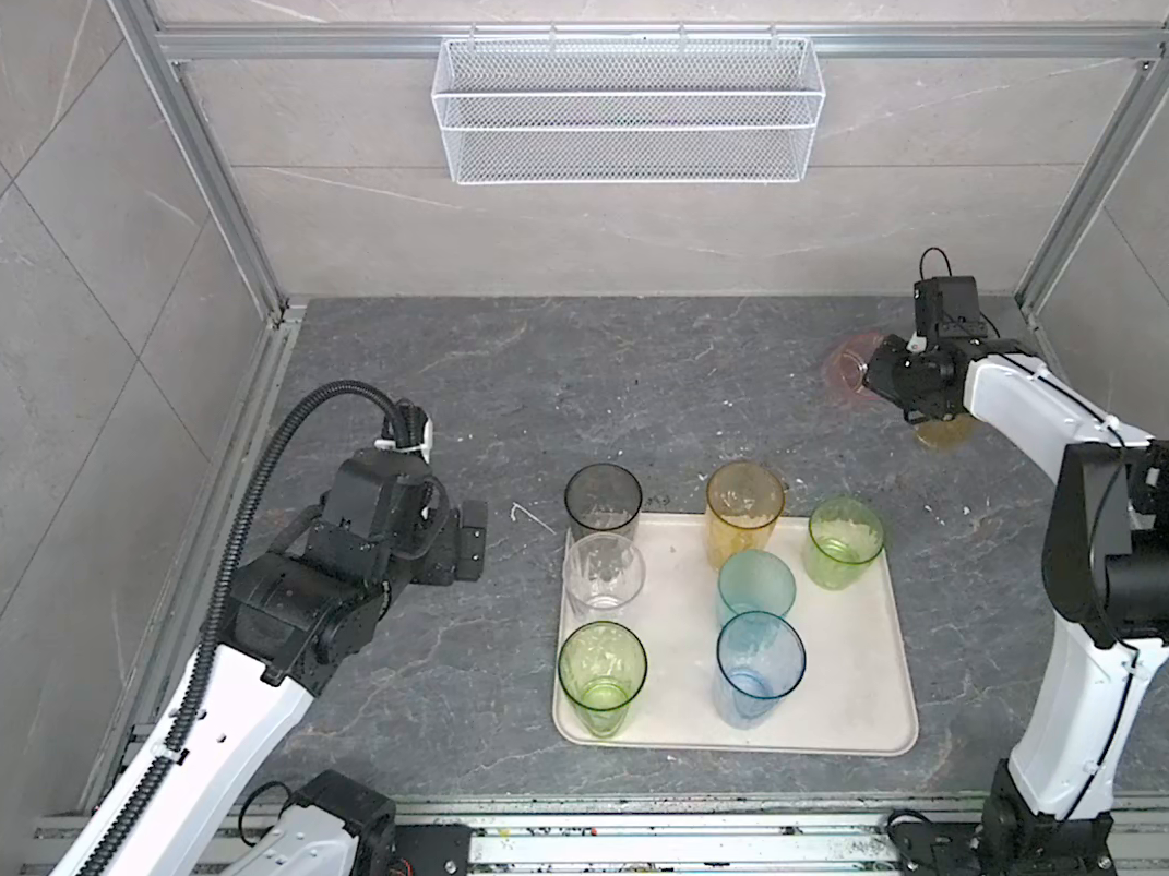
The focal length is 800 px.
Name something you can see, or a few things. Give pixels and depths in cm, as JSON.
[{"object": "small green glass", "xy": [845, 534], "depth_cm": 96.0}, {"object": "tall green tumbler glass", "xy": [601, 676], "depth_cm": 84.7}, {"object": "dark grey tumbler glass", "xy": [594, 491], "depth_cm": 85.9}, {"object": "clear tumbler glass", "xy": [604, 571], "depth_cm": 87.4}, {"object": "beige plastic tray", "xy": [736, 657], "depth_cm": 74.0}, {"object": "teal textured cup", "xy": [751, 580], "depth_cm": 89.2}]
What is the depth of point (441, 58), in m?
0.901
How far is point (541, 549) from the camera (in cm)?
96.4
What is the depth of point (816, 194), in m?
1.129
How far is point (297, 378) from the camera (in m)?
1.141
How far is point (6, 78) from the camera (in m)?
0.736
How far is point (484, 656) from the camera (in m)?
0.883
